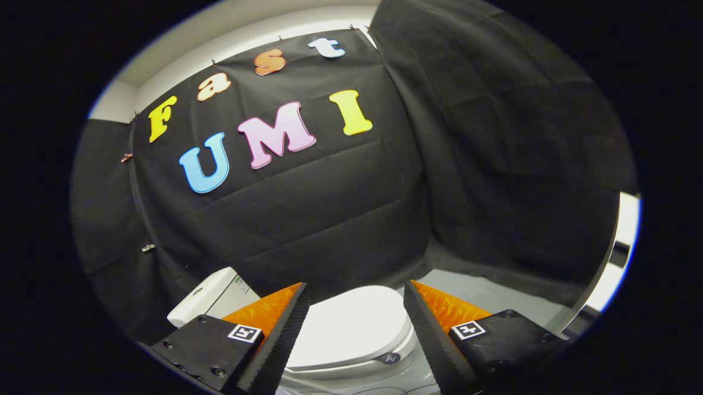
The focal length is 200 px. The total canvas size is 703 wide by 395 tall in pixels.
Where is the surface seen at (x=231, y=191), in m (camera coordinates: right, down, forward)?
(-0.608, -0.044, 0.864)

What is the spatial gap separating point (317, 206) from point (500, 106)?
95.0 cm

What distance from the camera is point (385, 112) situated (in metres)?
1.018

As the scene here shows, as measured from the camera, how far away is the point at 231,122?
2.897 feet

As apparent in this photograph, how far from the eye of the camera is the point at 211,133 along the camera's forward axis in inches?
33.74

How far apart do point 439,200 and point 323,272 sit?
0.781 meters

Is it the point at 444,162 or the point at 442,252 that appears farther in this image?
the point at 442,252

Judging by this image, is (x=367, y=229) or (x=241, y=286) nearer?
(x=241, y=286)

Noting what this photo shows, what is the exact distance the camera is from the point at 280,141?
36.13 inches

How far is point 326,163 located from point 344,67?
771 millimetres

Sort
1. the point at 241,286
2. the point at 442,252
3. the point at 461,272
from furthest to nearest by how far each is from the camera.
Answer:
the point at 442,252
the point at 461,272
the point at 241,286

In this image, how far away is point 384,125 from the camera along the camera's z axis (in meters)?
1.017

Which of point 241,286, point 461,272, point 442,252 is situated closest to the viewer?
point 241,286

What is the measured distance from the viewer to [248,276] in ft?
2.941

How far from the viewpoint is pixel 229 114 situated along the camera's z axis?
0.881m

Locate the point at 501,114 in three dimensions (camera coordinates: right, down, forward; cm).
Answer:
(54.7, -36.4, 50.2)

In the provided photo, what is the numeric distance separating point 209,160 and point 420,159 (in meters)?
1.186

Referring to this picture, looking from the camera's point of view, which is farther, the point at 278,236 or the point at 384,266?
the point at 384,266

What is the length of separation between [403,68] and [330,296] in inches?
63.22

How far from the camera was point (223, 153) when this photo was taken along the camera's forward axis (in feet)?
2.831

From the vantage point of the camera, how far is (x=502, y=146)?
0.561 meters

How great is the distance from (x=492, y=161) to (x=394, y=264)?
83.0cm

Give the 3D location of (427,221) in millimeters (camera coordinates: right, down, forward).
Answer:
(463, 162, 1122)
